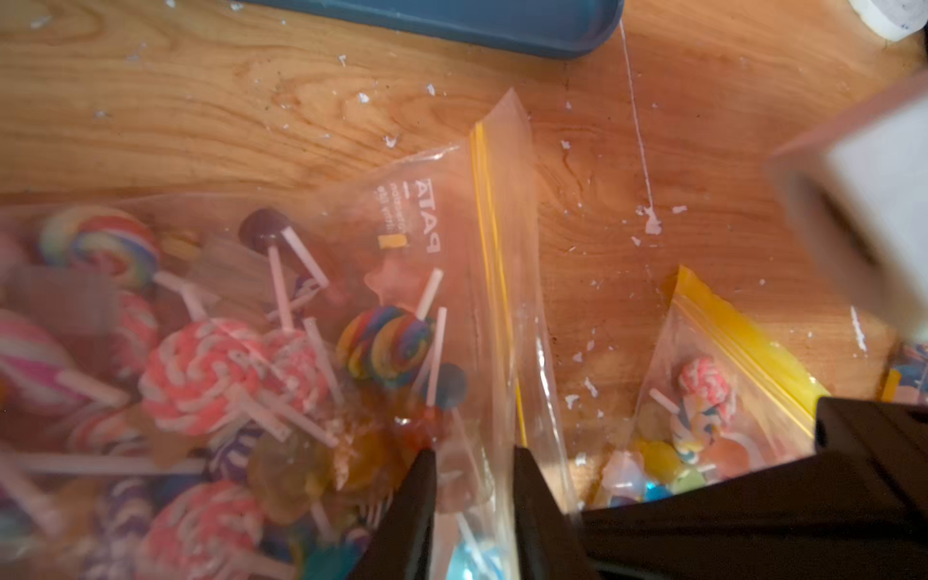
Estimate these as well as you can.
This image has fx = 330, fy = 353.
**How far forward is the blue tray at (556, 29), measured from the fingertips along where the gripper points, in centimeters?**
12.3 cm

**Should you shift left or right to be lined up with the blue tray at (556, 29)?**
right

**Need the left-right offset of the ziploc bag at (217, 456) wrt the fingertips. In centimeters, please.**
left 6.3 cm

